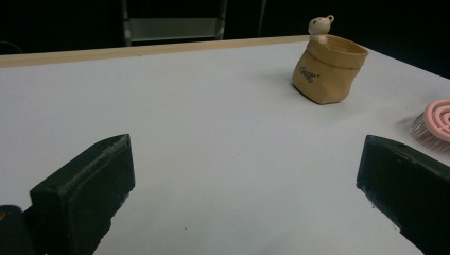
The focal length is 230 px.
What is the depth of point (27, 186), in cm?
16.9
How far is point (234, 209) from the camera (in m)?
0.179
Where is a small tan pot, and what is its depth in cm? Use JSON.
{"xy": [330, 63], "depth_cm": 29.5}
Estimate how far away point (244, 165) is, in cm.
21.8
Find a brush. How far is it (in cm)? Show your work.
Location: (432, 122)
Opposite edges: (430, 103), (430, 149)
Size in pixels = 149 - 103 = 46 px
Real size ≈ 5.8 cm
Distance = focal length · real size / size in pixels = 230 · 5.8 / 46 = 29.0 cm
